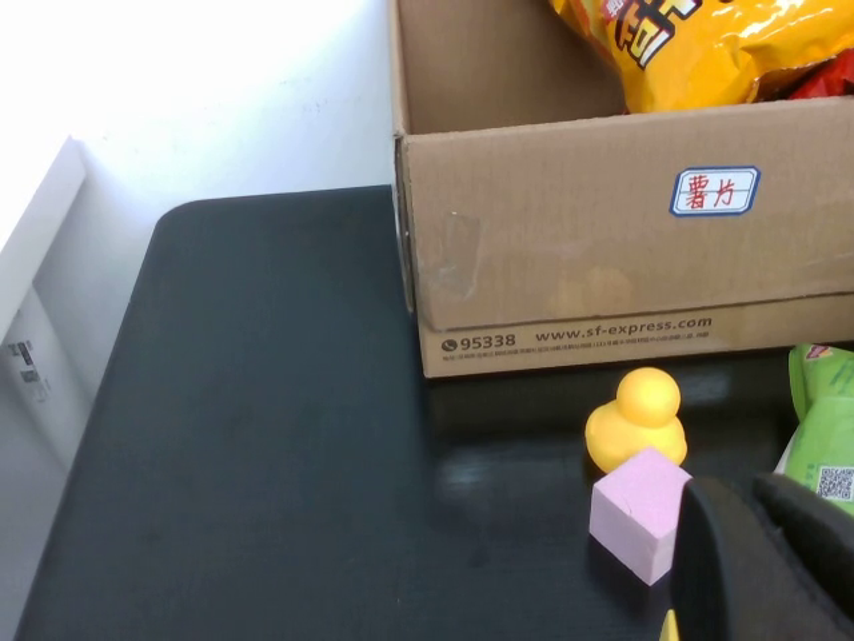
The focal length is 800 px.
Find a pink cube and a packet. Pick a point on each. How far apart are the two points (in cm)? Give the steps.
Pink cube: pixel (635, 501), depth ≈ 35.0 cm
Packet: pixel (683, 54), depth ≈ 37.2 cm
Difference in the image plane ≈ 20.3 cm
Depth difference = 37.2 - 35.0 = 2.2 cm
Distance = sqrt(difference in the image plane^2 + depth difference^2) = sqrt(20.3^2 + 2.2^2) = 20.4 cm
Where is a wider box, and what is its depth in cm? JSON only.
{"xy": [577, 233], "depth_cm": 38.0}
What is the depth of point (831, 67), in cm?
37.1
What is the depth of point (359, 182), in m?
0.624
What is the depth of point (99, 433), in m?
0.443
